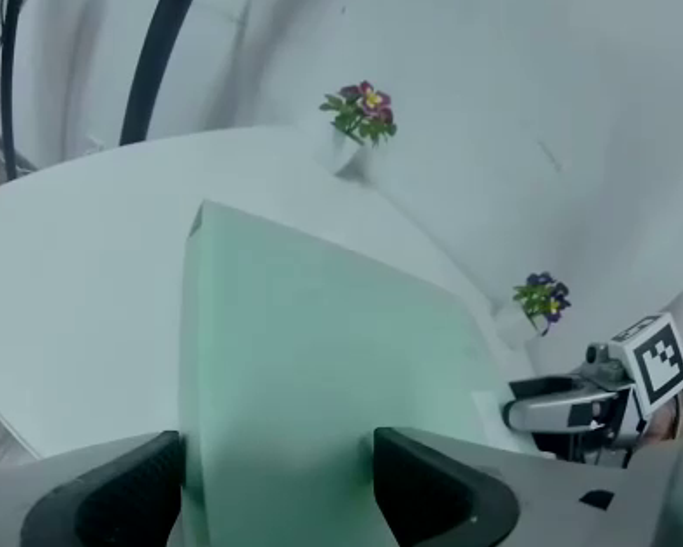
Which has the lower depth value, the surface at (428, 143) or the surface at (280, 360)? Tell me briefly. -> The surface at (280, 360) is nearer the lens.
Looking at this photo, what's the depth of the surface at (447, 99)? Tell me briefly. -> 18.5 inches from the camera.
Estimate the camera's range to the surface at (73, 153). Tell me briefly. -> Its depth is about 23.8 inches.
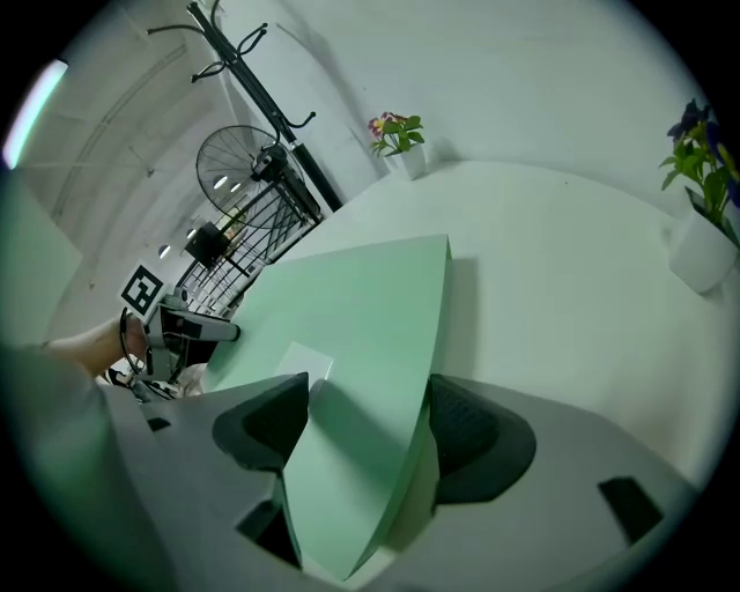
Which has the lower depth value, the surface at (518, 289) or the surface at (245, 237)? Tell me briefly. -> The surface at (518, 289) is nearer the lens.
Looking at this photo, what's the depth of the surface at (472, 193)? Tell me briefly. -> 9.0 inches from the camera.
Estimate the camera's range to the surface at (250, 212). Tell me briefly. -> Its depth is about 107.4 inches.
